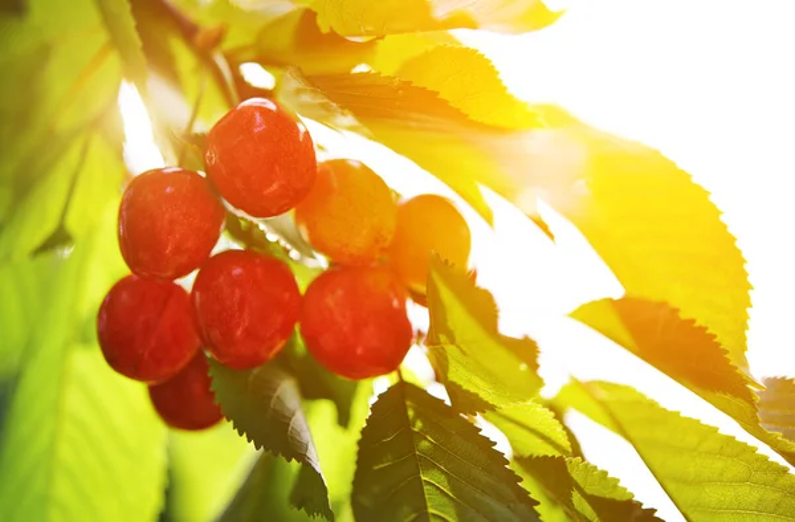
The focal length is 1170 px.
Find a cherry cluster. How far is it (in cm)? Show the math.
Pixel: (261, 281)
Opposite edges: (97, 318), (455, 209)
Span in the image = √((455 − 97)² + (318 − 209)²) = 374 px
Physical span ≈ 7.2 cm
Distance from the camera = focal length × physical span ÷ span in the image = 1170 × 7.2 ÷ 374 = 22.5 cm
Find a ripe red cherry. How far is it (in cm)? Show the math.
Pixel: (260, 158)
Opposite edges: (233, 109), (288, 209)
Span in the image = √((288 − 233)² + (209 − 109)²) = 114 px
Physical span ≈ 2.1 cm
Distance from the camera = focal length × physical span ÷ span in the image = 1170 × 2.1 ÷ 114 = 21.6 cm
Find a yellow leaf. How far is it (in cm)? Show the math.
Pixel: (571, 182)
Opposite edges: (293, 78), (746, 281)
Span in the image = √((746 − 293)² + (281 − 78)²) = 496 px
Physical span ≈ 9.6 cm
Distance from the camera = focal length × physical span ÷ span in the image = 1170 × 9.6 ÷ 496 = 22.6 cm
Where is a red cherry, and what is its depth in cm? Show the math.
Pixel: (245, 306)
Opposite edges: (243, 251), (248, 367)
Span in the image = √((248 − 243)² + (367 − 251)²) = 116 px
Physical span ≈ 2.2 cm
Distance from the camera = focal length × physical span ÷ span in the image = 1170 × 2.2 ÷ 116 = 22.2 cm
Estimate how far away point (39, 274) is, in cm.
29.4
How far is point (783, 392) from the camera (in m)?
0.262
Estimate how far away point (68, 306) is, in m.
0.296
